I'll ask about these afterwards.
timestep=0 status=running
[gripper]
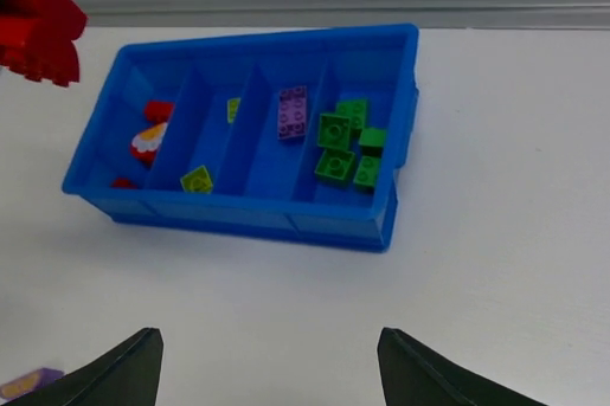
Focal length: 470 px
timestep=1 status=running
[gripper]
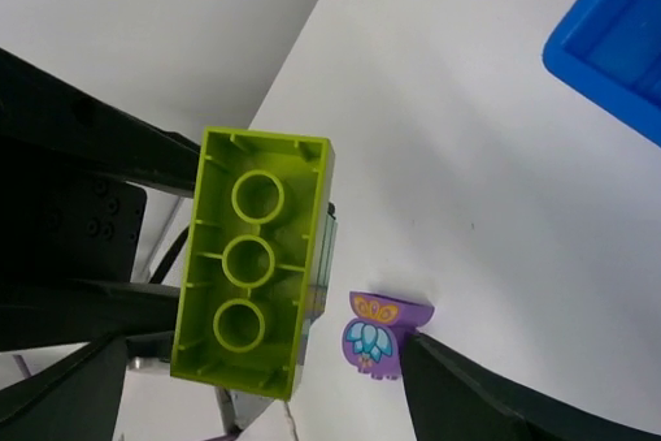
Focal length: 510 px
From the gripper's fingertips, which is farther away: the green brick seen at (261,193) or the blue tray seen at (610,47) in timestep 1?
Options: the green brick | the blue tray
the blue tray
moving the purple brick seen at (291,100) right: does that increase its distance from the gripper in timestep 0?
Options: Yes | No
Yes
